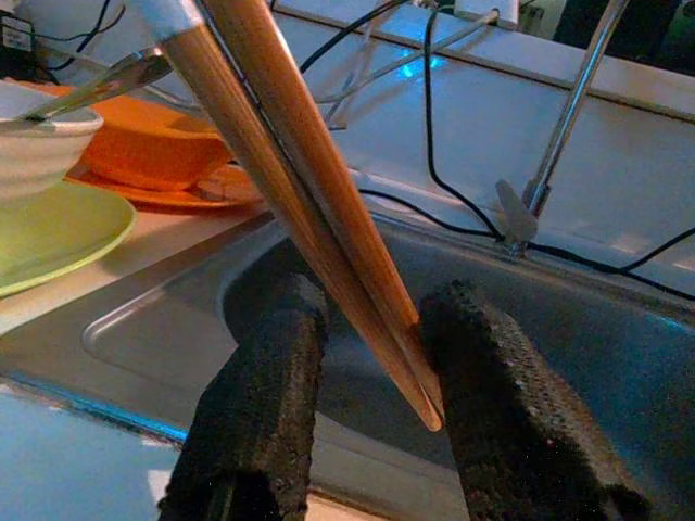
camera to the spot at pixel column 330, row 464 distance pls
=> 13.7 cm
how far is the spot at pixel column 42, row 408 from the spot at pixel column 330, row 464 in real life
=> 9.0 cm
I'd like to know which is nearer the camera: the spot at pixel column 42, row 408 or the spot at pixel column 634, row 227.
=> the spot at pixel column 42, row 408
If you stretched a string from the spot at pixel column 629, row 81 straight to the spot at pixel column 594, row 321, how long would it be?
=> 25.9 cm
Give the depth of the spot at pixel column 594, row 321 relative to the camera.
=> 46.0 cm
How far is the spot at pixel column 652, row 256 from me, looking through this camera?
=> 51.4 cm
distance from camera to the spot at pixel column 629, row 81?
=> 45.6 cm
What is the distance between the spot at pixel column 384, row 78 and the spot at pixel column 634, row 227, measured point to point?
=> 35.6 cm
